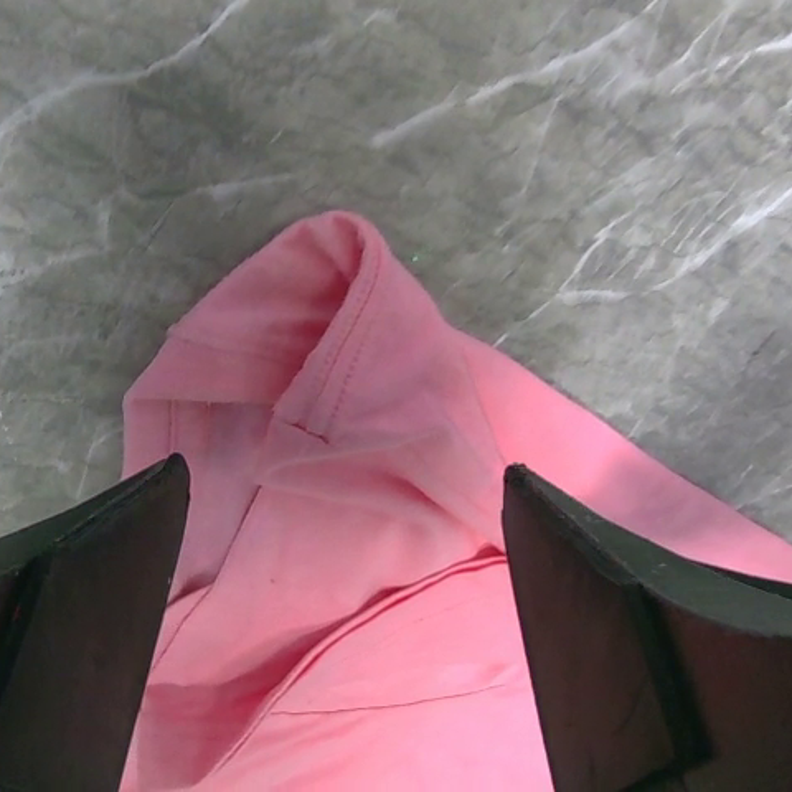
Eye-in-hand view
Determine the left-right offset of the pink cloth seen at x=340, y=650 from the fingertips. Answer in a sentence. Seen from the wrist camera, the pink cloth is offset from the fingertips by 5 millimeters to the left.
